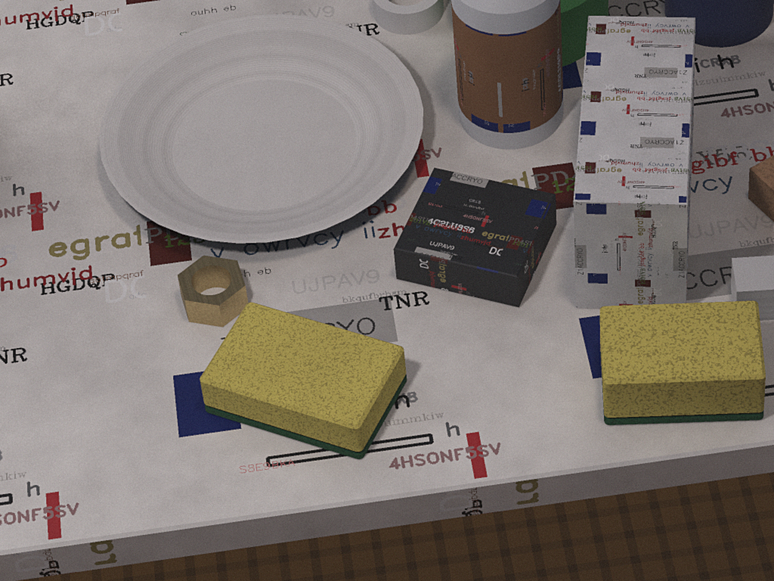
Along the camera's viewing axis, the plate at (261, 128) is 1.8 m out.
The estimated depth of the box at (634, 162) from the camera is 1.6 m.
In camera coordinates, the sponge at (304, 380) has a depth of 1.6 m.
The spot at pixel (613, 515) lies at a distance from the box at (634, 162) of about 1.0 m.
From the viewpoint of this photo, the spot at pixel (233, 225) is 1.7 m away.
In camera coordinates, the spot at pixel (349, 199) has a depth of 1.7 m.
The spot at pixel (613, 515) and the spot at pixel (490, 94) differ in depth, and the closer of them is the spot at pixel (490, 94).
